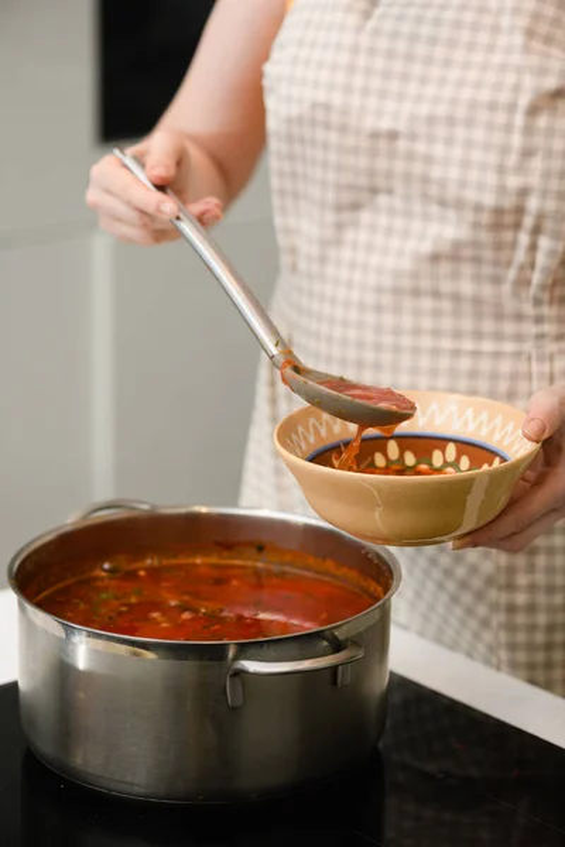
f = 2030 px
**Question:** How far is the ladle from where the picture was taken?
A: 0.90 meters B: 1.41 meters C: 0.57 meters
**Answer:** B

**Question:** How far is the ceramic bowl located at 415,442 from where the picture was taken?
A: 2.87 meters B: 2.01 meters C: 1.41 meters
**Answer:** C

**Question:** How far is the surface at 479,57 from where the picture was taken?
A: 1.64 meters B: 3.24 meters
**Answer:** A

**Question:** How far is the stainless steel pot from where the picture was taken?
A: 1.25 meters B: 2.51 meters C: 1.77 meters D: 0.88 meters
**Answer:** A

**Question:** How far is the surface at 424,579 from where the picture was taken?
A: 5.54 meters B: 3.11 meters C: 1.75 meters D: 9.84 meters
**Answer:** C

**Question:** How far is the surface at 558,465 from where the picture was taken?
A: 0.74 meters B: 1.44 meters C: 2.80 meters
**Answer:** B

